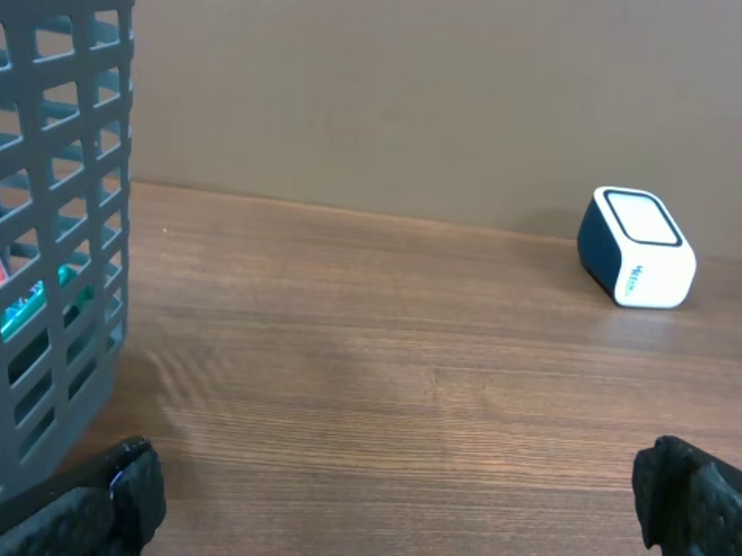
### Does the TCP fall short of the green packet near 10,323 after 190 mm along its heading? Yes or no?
no

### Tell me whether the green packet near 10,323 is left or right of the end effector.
left

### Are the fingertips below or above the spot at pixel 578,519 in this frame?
above

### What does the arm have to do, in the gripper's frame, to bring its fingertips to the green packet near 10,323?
left 151 mm, down 26 mm, forward 94 mm

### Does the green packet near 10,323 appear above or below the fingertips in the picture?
above

